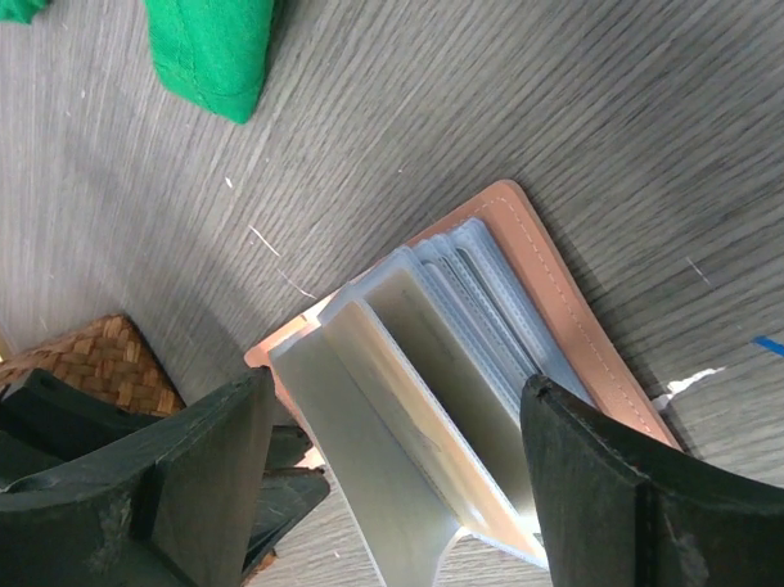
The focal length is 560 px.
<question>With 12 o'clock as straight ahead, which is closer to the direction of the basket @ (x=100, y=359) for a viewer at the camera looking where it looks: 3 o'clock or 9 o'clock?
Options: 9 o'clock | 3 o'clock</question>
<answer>9 o'clock</answer>
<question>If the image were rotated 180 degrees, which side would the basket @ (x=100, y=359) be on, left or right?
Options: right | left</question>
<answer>right</answer>
